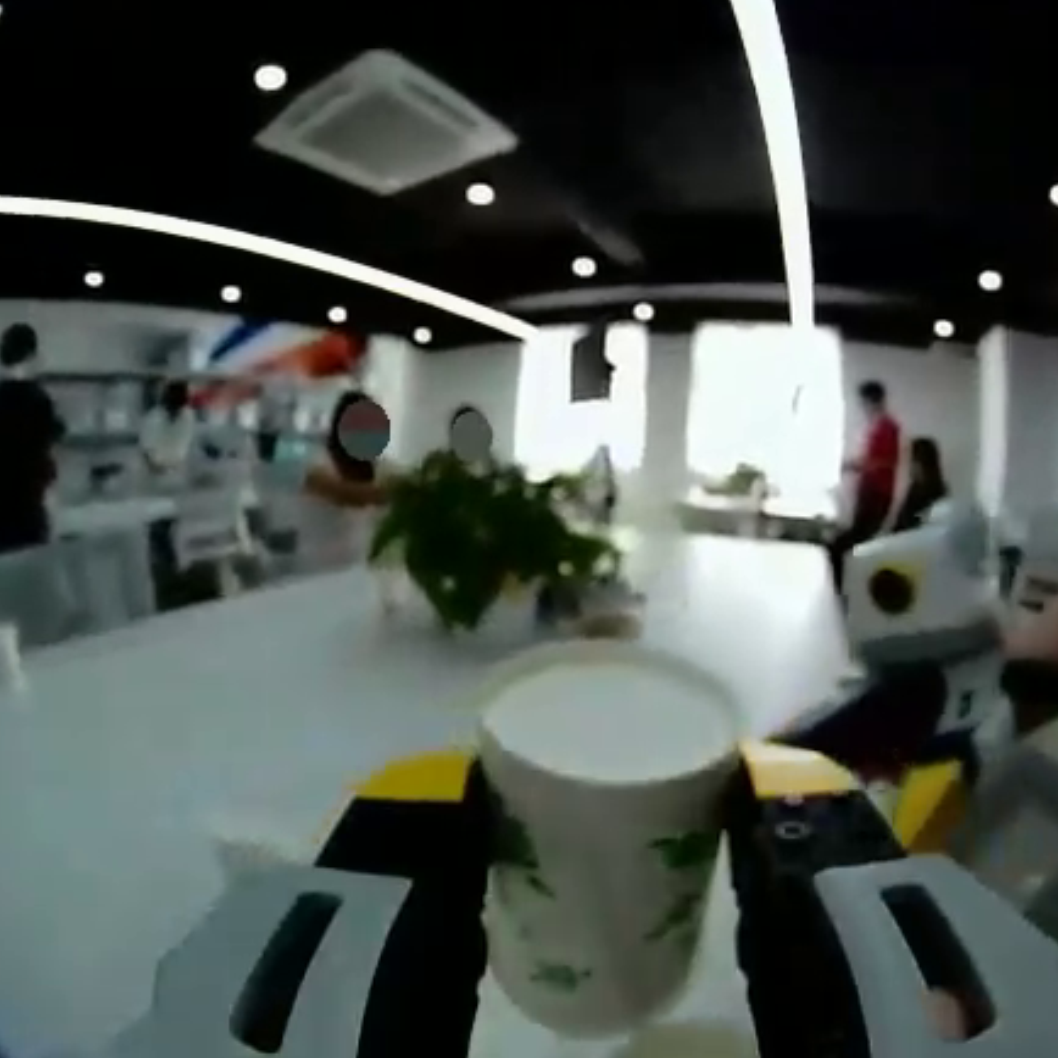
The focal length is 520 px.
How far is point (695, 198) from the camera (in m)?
2.996
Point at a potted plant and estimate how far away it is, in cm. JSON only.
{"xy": [479, 535], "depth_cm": 70.7}
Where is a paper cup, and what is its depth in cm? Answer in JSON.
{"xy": [608, 737], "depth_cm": 9.2}
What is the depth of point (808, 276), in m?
3.403
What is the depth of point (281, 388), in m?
4.127
